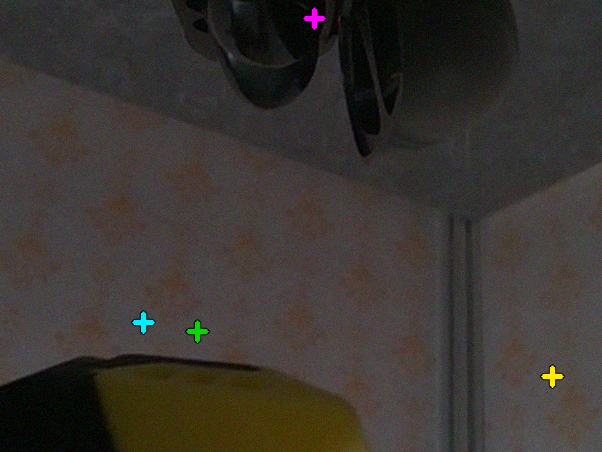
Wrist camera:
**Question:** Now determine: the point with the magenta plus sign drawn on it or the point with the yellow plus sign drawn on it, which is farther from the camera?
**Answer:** the point with the yellow plus sign drawn on it

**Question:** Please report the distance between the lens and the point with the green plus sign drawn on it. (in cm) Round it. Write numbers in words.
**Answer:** seventy-four centimetres

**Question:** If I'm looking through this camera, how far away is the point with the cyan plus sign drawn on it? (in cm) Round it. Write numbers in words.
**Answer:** seventy-two centimetres

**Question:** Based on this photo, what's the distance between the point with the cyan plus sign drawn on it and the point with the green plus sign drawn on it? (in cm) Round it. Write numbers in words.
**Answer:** five centimetres

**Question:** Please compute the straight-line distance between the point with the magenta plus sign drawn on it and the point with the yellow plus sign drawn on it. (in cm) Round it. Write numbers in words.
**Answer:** seventy-six centimetres

